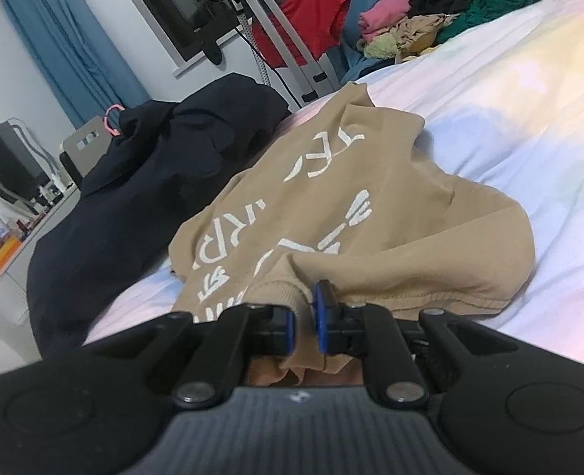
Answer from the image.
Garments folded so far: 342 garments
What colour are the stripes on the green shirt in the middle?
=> The shirt in the middle is tan or beige rather than green, and its markings are white.
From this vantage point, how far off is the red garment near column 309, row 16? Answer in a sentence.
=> The depth is 1105 millimetres.
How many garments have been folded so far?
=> So far, 342 garments have been folded.
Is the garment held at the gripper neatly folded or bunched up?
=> Bunched up
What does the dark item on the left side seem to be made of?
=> Soft fabric
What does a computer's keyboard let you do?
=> It lets you type letters, numbers and commands into the computer.
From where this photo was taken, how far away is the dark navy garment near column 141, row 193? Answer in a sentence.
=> Its depth is about 473 millimetres.
